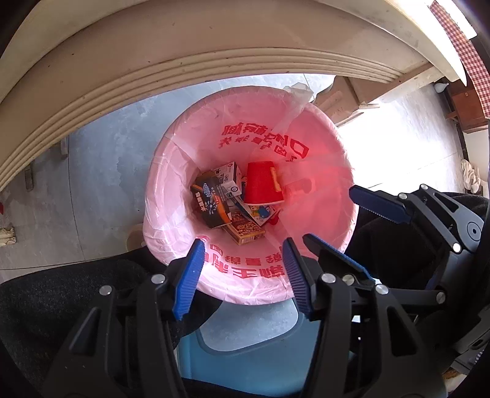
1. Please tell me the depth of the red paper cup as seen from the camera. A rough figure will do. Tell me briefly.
Roughly 14 inches from the viewpoint.
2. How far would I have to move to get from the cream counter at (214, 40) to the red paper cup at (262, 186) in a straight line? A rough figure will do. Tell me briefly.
Just about 12 inches.
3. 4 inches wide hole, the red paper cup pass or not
yes
